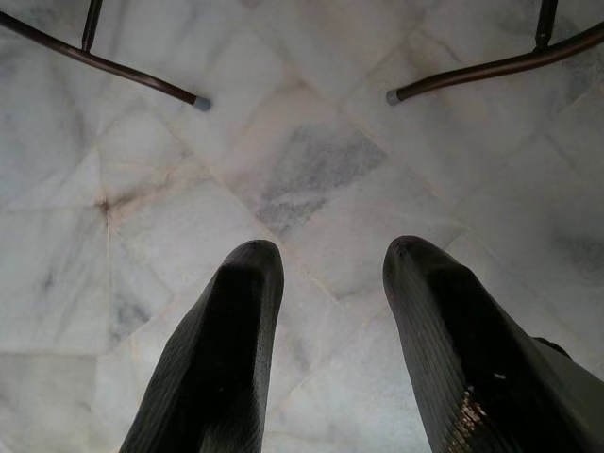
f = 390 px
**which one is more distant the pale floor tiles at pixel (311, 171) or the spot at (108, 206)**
The spot at (108, 206)

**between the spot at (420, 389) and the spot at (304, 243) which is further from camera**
The spot at (304, 243)

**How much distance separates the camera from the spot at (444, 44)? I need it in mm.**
717 millimetres

